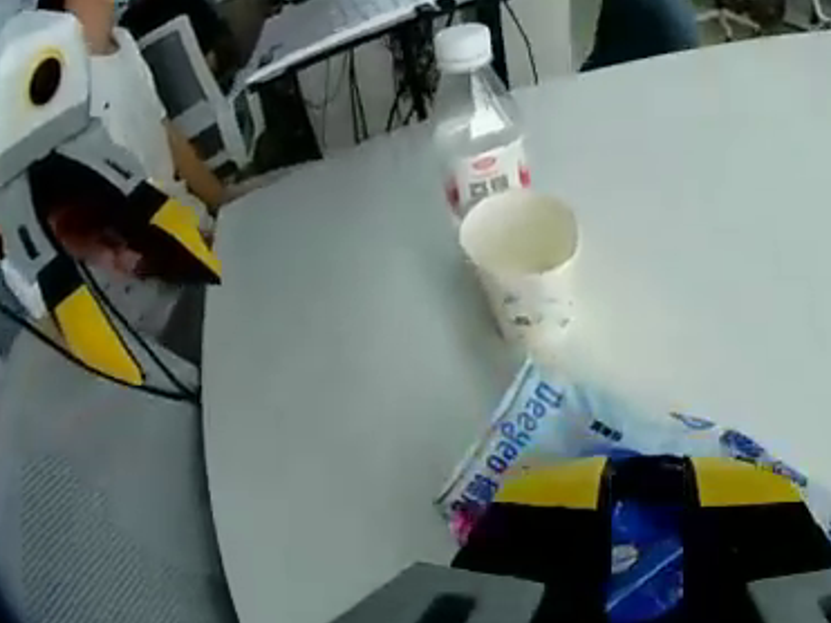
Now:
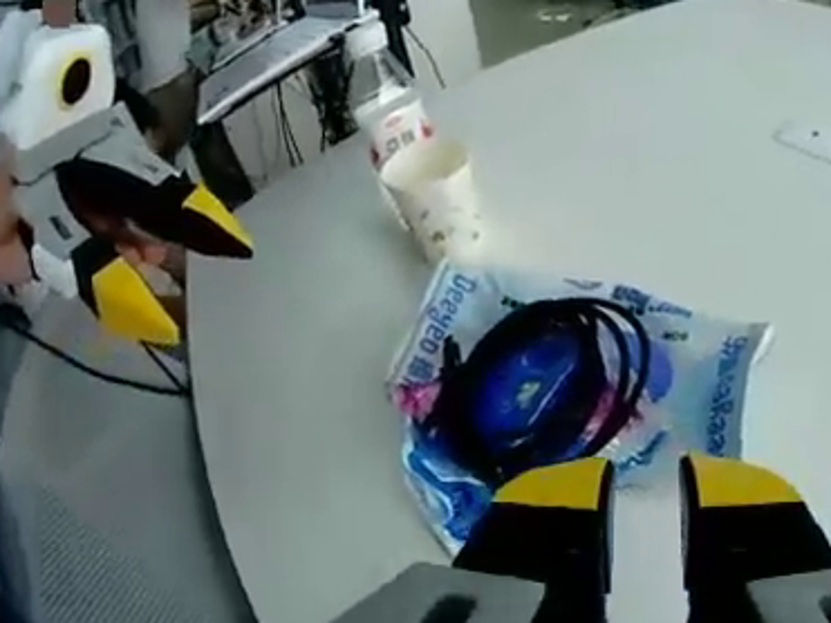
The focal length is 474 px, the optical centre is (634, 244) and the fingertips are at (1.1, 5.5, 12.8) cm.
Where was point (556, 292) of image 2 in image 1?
[659, 430]
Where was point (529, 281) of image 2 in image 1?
[628, 405]
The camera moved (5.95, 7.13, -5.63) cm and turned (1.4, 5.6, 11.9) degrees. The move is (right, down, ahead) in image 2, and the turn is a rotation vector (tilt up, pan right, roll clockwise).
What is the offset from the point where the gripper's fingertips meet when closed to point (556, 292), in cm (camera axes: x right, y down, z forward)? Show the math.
Same point in image 1: (659, 430)
Lens distortion: small
Without the rotation = (659, 430) rotated by (-1.4, -5.6, -11.9) degrees = (652, 438)
Parallax in y = 438 − 292 = 146 px
Pixels from centre = 438 − 244 = 194 px
Depth = (focal length × move down − pixels from centre × move ahead) ÷ parallax = (474 × 7.13 − 194 × (-5.63)) ÷ 146 = (3379.62 − (-1092.22)) ÷ 146 = 4471.84 ÷ 146 = 30.6 cm
Right of the camera = (x − centre x) × depth ÷ focal length = (556 − 634) × 30.6 ÷ 474 = -5.0 cm
Down from the camera = (y − centre y) × depth ÷ focal length = (292 − 244) × 30.6 ÷ 474 = 3.1 cm
From the fingertips = (right, down, depth) − fingertips = (-5.0, 3.1, 30.6) − (1.1, 5.5, 12.8) = (-6.1, -2.4, 17.8) cm
If I closed now, would that point be between the fingertips? no
